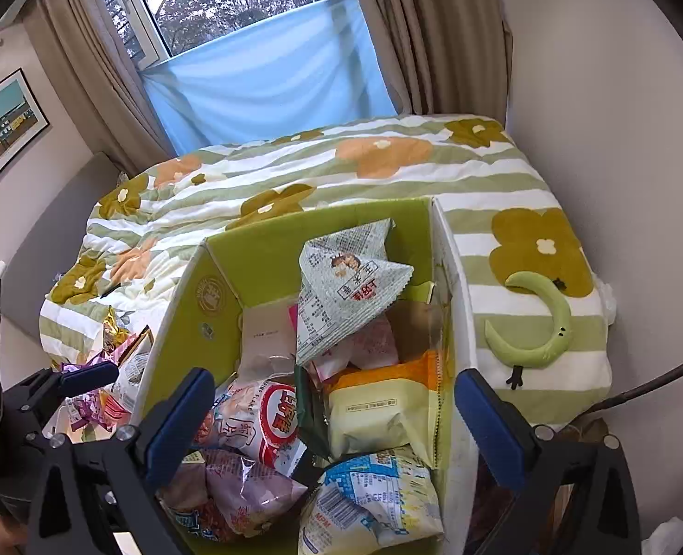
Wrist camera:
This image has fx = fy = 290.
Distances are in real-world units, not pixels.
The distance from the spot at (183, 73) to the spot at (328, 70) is 77.1 centimeters.
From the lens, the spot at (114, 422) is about 27.7 centimeters away.
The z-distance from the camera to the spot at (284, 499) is 13.2 centimeters.
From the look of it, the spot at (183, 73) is 104.1 centimeters from the camera.
